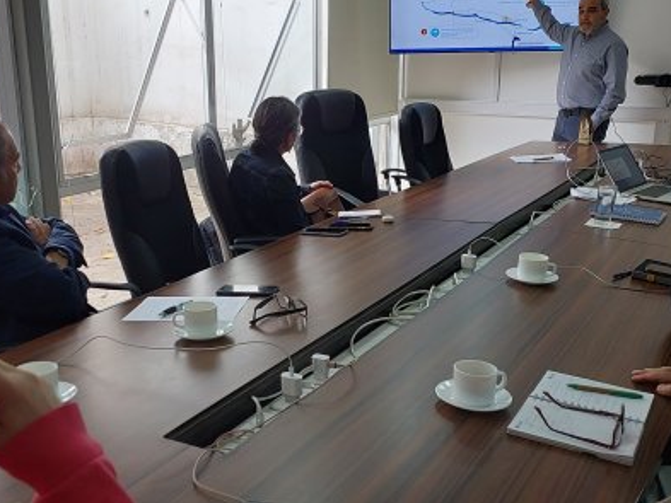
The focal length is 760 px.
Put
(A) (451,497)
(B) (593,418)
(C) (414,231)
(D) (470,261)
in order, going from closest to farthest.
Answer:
(A) (451,497) < (B) (593,418) < (D) (470,261) < (C) (414,231)

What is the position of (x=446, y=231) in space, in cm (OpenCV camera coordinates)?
(43, -8, 298)

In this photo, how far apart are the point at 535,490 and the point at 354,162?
3414mm

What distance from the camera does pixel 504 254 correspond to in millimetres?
2666

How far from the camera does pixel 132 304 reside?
2130 mm

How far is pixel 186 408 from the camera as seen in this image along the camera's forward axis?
1515 millimetres

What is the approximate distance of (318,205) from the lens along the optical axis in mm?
3640

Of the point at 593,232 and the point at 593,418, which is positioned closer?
the point at 593,418

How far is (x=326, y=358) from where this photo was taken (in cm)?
170

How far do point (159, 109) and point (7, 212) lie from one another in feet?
11.0

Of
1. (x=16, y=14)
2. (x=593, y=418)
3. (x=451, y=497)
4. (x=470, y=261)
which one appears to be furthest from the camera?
(x=16, y=14)

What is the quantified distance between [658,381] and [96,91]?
12.8ft

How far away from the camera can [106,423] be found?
145cm

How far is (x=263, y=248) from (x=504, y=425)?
144cm

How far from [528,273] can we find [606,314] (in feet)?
0.96

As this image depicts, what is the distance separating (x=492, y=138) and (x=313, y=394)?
5.86 metres

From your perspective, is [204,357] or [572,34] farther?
[572,34]

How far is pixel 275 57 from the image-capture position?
627 centimetres

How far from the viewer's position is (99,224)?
4.93 meters

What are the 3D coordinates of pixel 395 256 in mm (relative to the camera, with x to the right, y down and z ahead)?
(203, 18, 2617)

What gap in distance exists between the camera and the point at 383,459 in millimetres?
1339

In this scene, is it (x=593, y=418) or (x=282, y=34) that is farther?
(x=282, y=34)

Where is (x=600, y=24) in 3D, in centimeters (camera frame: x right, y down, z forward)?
(189, -162, 561)
